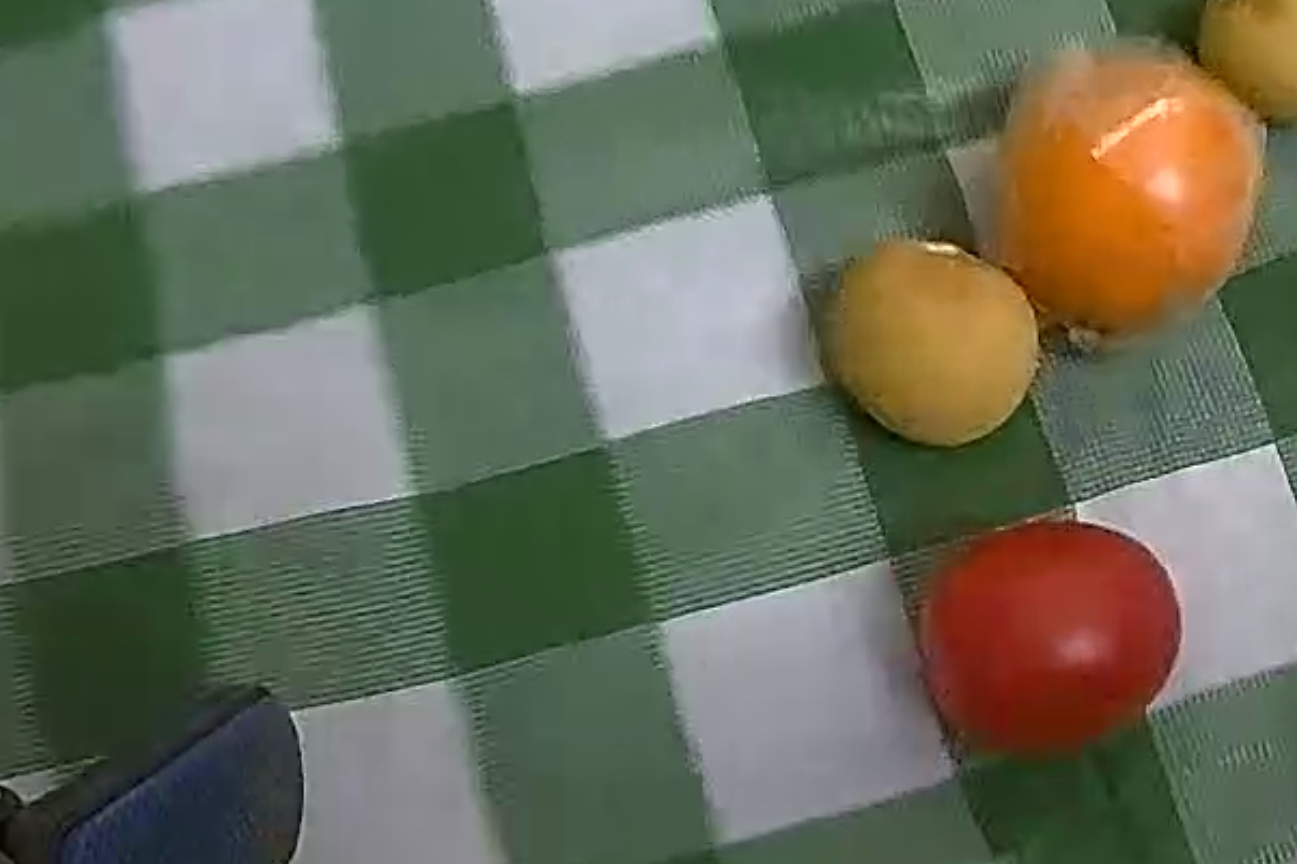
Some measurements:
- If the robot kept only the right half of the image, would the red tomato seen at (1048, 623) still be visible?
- Yes.
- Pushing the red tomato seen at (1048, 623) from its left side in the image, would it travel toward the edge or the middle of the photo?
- The edge.
